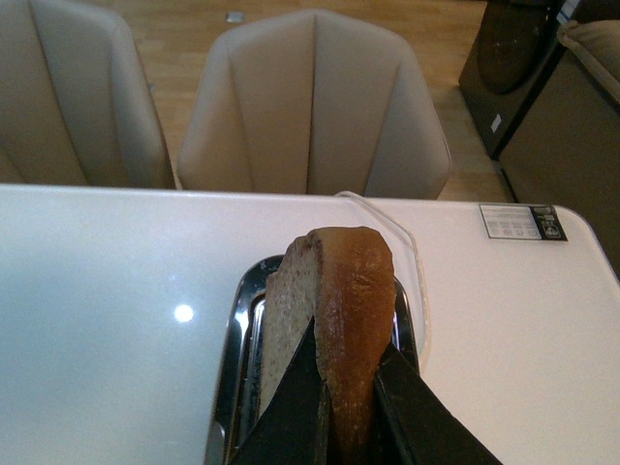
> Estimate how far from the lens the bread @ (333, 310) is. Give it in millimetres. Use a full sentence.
The bread @ (333, 310) has a depth from the camera of 79mm.
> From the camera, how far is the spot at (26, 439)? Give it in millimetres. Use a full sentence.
Along the camera's viewing axis, the spot at (26, 439) is 422mm out.
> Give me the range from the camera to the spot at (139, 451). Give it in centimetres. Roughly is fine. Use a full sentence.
The estimated depth of the spot at (139, 451) from the camera is 42cm.
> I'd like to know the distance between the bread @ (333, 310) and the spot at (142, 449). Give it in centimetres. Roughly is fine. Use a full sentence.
The distance from the bread @ (333, 310) to the spot at (142, 449) is 45cm.
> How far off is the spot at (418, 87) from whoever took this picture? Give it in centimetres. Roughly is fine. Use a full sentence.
Relative to the camera, the spot at (418, 87) sits at a depth of 69cm.
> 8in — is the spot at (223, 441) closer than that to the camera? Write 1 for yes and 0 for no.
0
